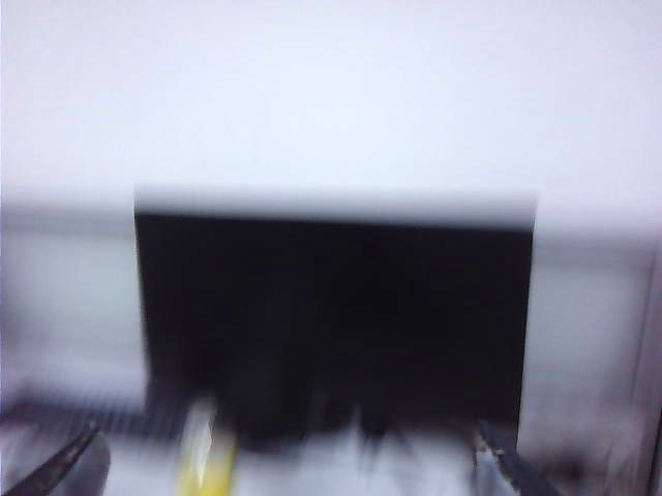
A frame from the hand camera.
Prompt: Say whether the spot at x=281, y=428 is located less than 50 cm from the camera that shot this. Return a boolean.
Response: False

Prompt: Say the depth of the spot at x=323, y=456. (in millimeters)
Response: Approximately 679 mm

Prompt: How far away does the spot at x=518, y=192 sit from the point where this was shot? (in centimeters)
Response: Approximately 61 cm

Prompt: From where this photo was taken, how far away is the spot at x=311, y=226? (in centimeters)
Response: Approximately 60 cm

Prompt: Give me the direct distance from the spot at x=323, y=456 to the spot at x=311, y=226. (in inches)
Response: Approximately 13 in

